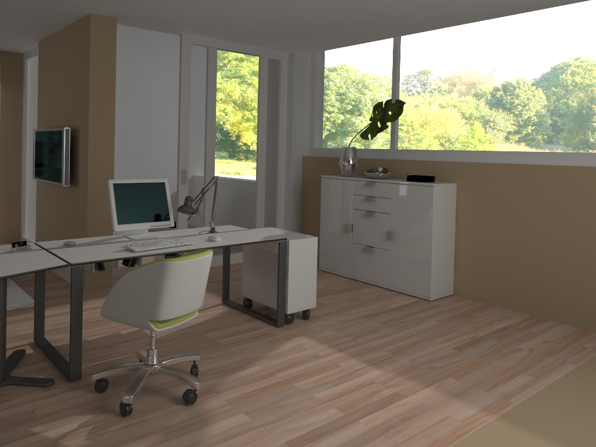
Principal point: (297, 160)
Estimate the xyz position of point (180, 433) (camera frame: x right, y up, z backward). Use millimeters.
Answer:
(-564, -1314, -2463)

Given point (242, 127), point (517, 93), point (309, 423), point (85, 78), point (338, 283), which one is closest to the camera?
point (309, 423)

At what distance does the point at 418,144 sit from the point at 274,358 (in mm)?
2922

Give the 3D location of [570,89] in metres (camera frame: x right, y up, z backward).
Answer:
(2.28, 0.59, -4.29)

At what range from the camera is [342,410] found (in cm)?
272

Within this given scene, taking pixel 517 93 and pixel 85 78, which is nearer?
pixel 517 93

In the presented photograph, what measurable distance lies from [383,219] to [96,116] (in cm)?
299

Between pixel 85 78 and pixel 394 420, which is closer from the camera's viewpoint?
pixel 394 420

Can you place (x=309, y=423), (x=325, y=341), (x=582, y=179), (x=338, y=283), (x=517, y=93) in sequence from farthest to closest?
(x=338, y=283) → (x=517, y=93) → (x=582, y=179) → (x=325, y=341) → (x=309, y=423)

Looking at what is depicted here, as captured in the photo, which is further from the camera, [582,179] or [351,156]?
[351,156]

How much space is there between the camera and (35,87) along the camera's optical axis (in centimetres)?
669

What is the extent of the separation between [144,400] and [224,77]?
3.93m

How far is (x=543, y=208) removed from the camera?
14.3 ft

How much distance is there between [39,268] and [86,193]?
221 centimetres

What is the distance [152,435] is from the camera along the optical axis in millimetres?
2436

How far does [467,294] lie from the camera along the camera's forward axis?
4888 millimetres

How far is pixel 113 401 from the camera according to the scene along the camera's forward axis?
2748 millimetres

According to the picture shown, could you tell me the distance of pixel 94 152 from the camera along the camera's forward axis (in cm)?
492

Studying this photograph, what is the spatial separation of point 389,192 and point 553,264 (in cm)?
158

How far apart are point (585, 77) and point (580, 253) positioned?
144 centimetres

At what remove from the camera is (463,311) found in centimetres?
448

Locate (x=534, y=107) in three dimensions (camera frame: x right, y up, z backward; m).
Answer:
(2.09, 0.46, -4.52)

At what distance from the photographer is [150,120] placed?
833 cm
